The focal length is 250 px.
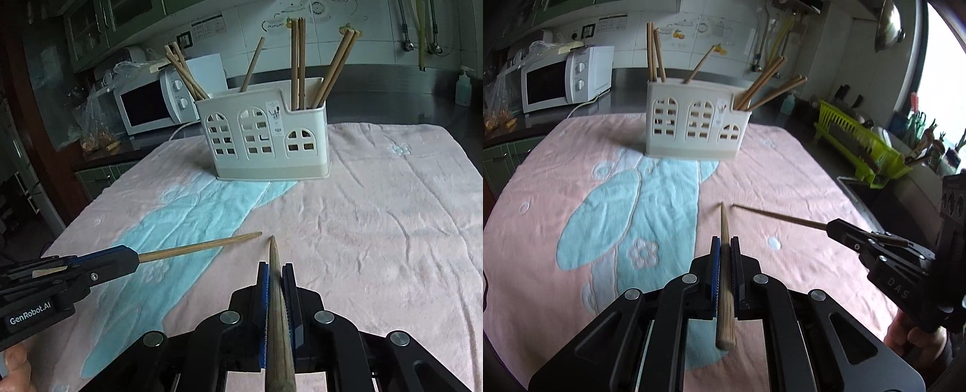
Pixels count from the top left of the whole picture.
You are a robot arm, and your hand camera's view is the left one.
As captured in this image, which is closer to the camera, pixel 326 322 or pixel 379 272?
pixel 326 322

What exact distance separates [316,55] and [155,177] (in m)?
0.87

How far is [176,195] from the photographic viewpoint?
0.43 m

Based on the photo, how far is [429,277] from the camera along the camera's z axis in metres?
0.17

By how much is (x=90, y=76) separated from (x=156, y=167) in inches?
46.06

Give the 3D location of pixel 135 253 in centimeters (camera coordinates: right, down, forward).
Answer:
(-7.8, 4.0, 16.4)

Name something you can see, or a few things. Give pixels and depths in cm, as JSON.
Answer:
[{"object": "soap bottle", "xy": [464, 86], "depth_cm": 56.7}]

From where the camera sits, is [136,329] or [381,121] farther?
[381,121]

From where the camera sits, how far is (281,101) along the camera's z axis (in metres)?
0.31

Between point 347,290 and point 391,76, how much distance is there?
102.7 cm

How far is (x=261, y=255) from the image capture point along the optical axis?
264mm

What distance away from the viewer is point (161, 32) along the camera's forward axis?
1.03m

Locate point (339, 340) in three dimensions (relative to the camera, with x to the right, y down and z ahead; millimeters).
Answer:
(29, 45, 63)

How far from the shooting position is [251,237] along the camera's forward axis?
29.0 cm

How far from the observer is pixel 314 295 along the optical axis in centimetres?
9.3

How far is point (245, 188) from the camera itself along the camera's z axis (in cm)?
39.0

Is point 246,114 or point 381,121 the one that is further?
point 381,121

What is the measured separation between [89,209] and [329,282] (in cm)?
53.4
